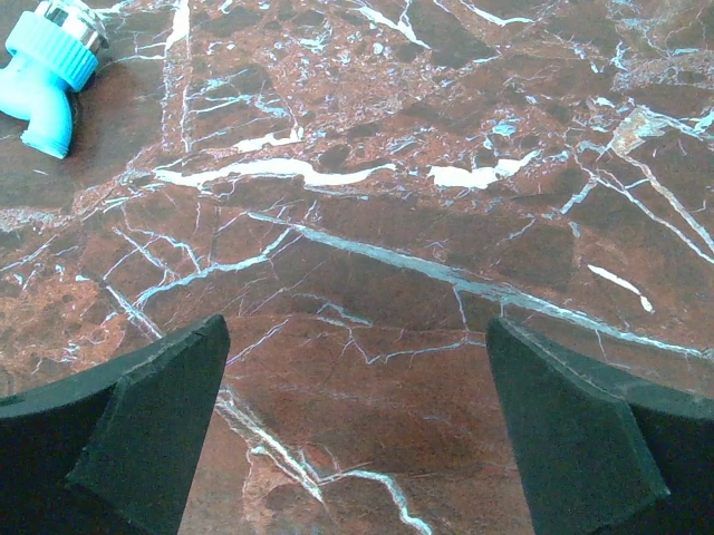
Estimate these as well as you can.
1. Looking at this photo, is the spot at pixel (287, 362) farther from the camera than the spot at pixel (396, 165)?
no
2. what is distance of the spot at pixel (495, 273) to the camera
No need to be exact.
200 millimeters or so.
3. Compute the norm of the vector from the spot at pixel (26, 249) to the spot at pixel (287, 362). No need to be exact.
Just about 149 millimeters.
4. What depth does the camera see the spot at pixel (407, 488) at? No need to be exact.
169 millimeters.
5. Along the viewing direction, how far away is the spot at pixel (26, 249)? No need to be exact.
Estimated at 219 millimeters.
